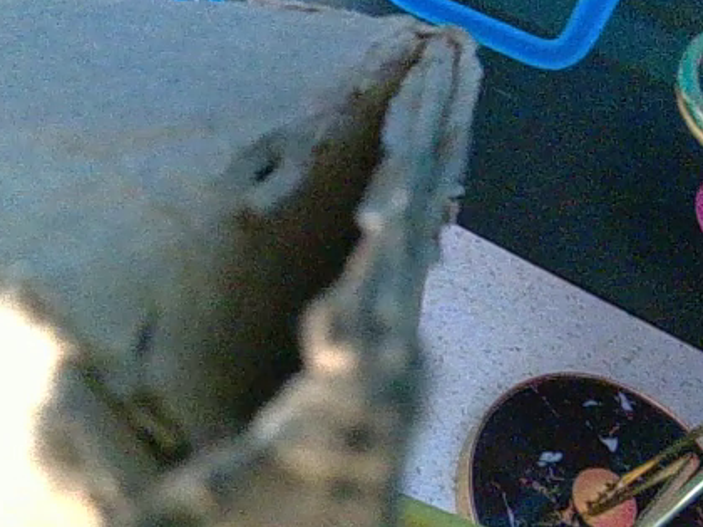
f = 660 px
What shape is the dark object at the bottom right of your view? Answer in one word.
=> Round
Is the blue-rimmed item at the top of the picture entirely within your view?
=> No, it is cut off by the top edge of the picture.
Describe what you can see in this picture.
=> A large, blurry greyish object with a rough, ragged edge fills the left side close to the camera, while a dark round item with a small orange-pink circle sits on a speckled pale surface at the lower right, and part of a bright blue rim shows at the top against a dark background.
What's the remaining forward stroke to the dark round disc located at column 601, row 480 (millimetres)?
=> 211 millimetres from the fingertips.
